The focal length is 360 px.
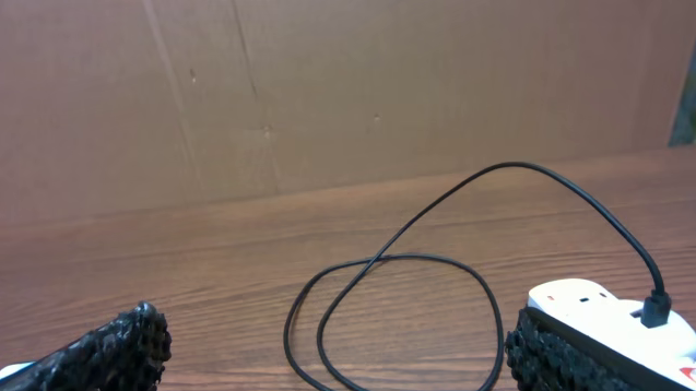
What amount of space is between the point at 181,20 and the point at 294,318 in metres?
0.486

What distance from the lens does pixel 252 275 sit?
441 millimetres

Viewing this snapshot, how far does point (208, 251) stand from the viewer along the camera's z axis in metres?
0.509

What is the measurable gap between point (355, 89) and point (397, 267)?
308mm

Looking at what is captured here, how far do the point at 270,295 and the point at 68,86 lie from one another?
532 mm

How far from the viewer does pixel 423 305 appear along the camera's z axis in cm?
35.6

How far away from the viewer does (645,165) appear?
1.791 feet

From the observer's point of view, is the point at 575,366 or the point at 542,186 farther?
the point at 542,186

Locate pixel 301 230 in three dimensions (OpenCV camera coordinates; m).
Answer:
(-0.069, 0.052, 0.522)

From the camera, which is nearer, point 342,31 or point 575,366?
point 575,366

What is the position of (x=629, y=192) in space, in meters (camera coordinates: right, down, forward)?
(0.384, -0.004, 0.483)

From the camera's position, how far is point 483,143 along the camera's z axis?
604mm

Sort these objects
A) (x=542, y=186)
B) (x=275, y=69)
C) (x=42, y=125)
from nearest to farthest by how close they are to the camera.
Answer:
(x=542, y=186) < (x=275, y=69) < (x=42, y=125)

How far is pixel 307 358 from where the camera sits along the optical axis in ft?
1.042

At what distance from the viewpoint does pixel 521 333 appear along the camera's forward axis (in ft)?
0.304

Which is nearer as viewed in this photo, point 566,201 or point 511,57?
point 566,201

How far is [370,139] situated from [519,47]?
0.267m

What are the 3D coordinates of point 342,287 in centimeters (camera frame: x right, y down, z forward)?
(-0.6, 10.3, 39.7)

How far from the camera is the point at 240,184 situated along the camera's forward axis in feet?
2.154

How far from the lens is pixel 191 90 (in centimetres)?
59.1

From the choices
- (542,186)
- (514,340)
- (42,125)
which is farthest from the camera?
(42,125)

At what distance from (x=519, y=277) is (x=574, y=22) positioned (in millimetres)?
404

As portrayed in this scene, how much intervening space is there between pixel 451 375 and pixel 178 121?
0.572m
